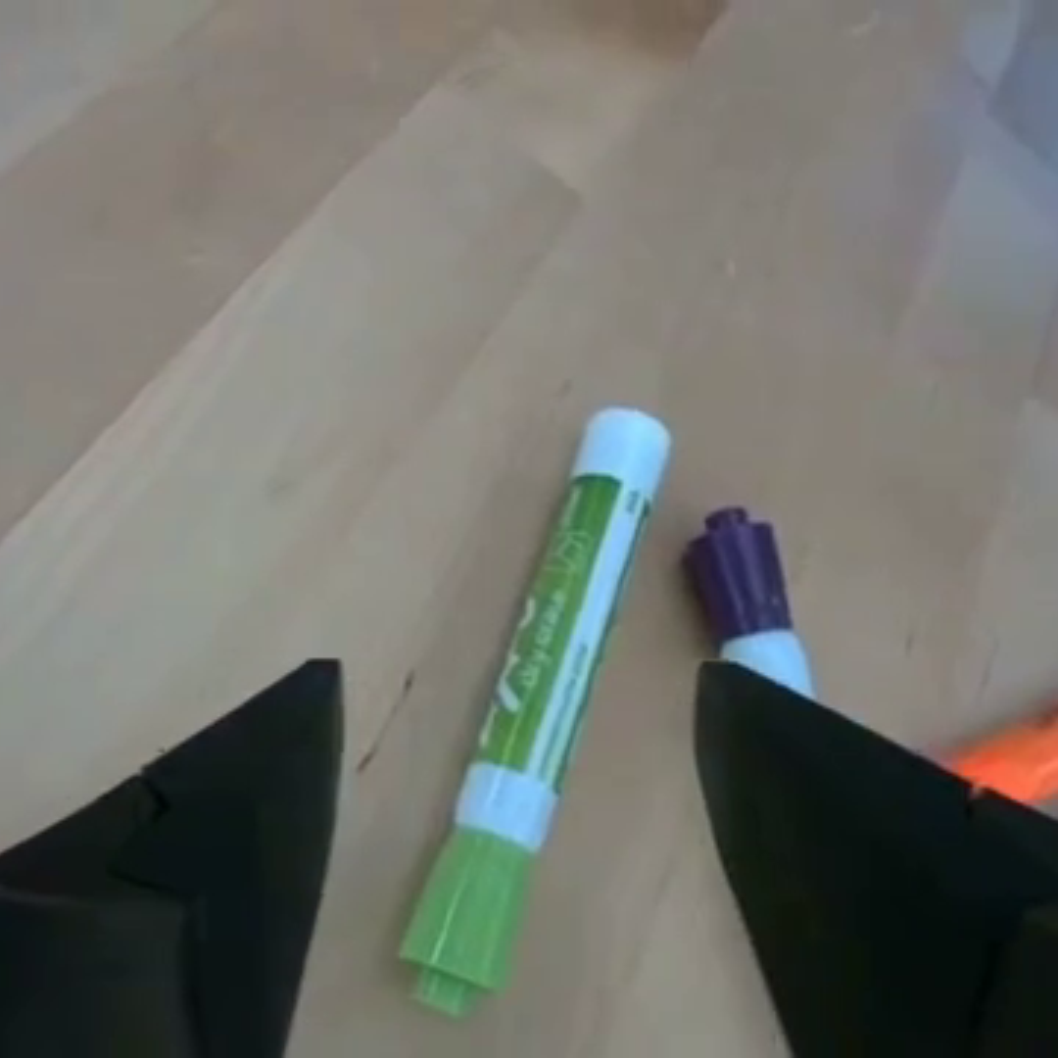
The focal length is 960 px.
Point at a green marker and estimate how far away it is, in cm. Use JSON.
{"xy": [539, 706], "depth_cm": 17.3}
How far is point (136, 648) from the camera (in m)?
0.164
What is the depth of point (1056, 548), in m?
0.266
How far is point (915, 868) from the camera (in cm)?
6.3
